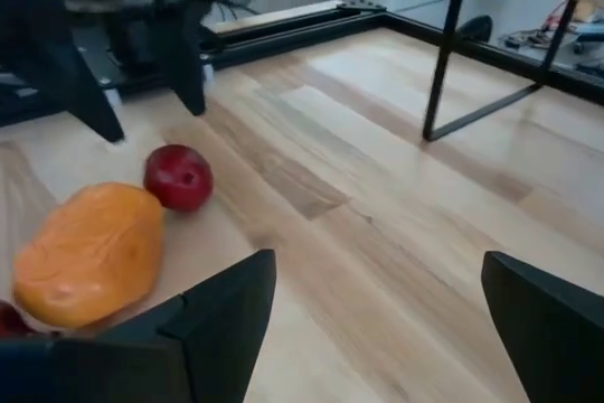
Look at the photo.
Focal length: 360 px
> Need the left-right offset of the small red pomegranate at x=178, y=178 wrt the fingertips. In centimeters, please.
12.2 to the left
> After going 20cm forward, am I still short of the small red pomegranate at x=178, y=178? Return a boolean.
false
